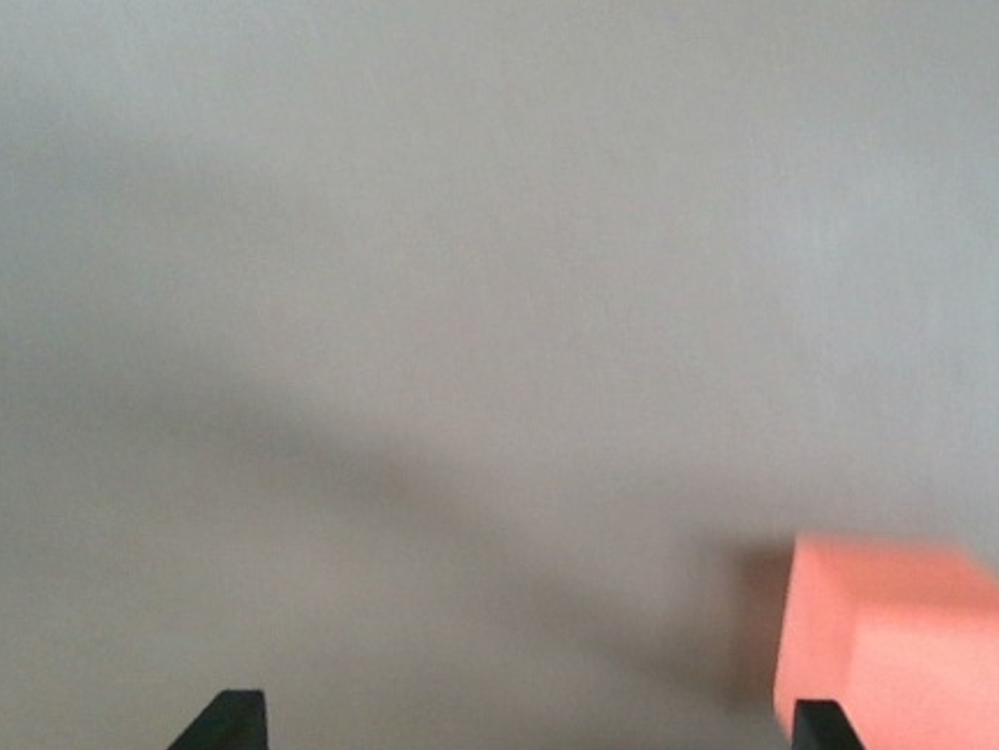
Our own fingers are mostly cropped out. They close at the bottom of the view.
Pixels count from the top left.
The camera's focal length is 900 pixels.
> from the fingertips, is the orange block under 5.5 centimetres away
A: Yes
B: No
B
